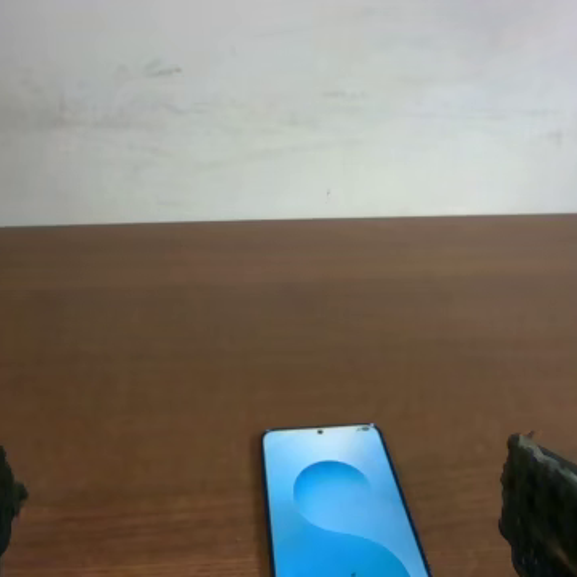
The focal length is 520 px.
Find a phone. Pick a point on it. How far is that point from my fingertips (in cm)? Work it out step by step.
Where the fingertips would meet: pixel (257, 473), depth ≈ 9.5 cm
Phone: pixel (342, 528), depth ≈ 27.2 cm
Forward = object depth − fingertip depth = 27.2 − 9.5 = 17.7 cm
Right of the fingertips ≈ 4.3 cm
Down from the fingertips ≈ 9.1 cm
Distance = √(forward² + right² + down²) = √(17.7² + 4.3² + 9.1²) = 20.4 cm
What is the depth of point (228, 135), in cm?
57.3
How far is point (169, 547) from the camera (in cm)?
26.5
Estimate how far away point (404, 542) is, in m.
0.265
